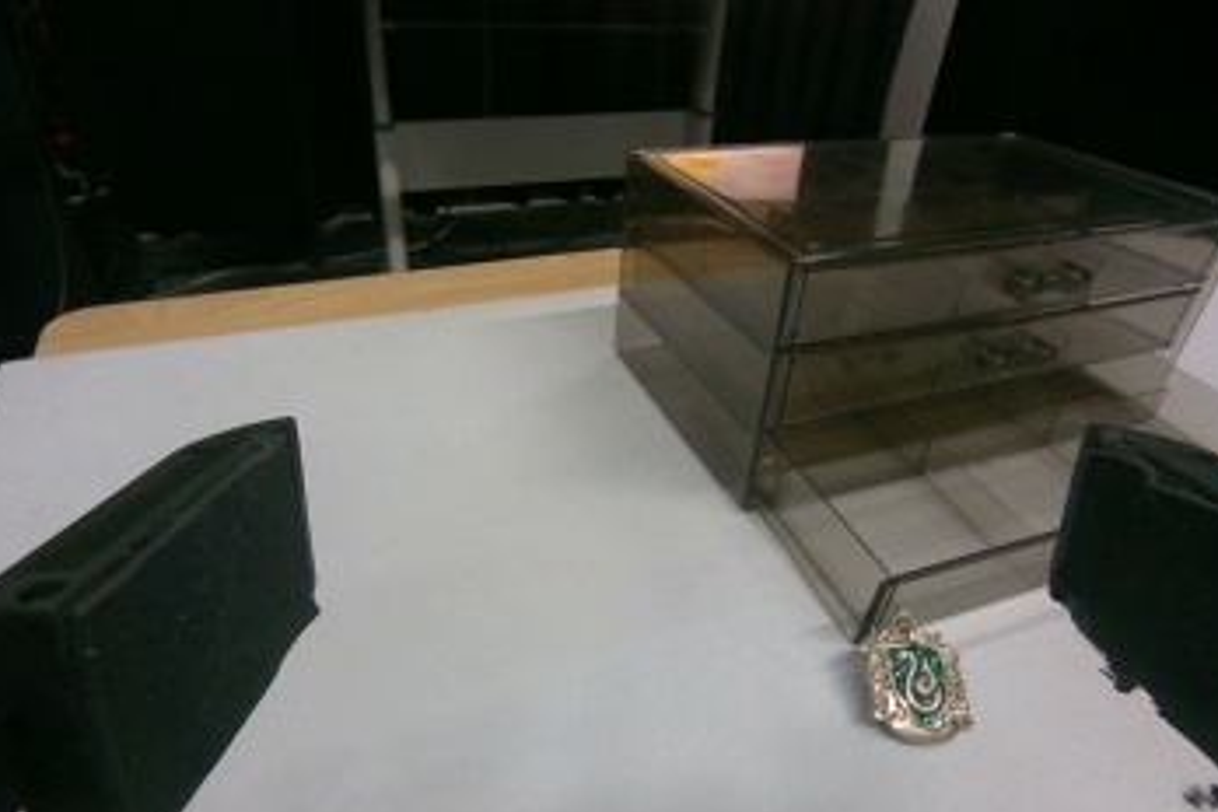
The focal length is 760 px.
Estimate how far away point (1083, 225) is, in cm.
28.7
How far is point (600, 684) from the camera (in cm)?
22.9
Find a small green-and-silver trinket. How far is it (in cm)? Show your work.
Position in the image: (922, 705)
Edge pixels: (901, 610), (927, 741)
Apparent span = sqrt((927 - 901)^2 + (741 - 610)^2) = 134 px
Real span: about 3.9 cm
Distance = focal length * real span / apparent span = 760 * 3.9 / 134 = 22.1 cm
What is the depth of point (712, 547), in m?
0.280
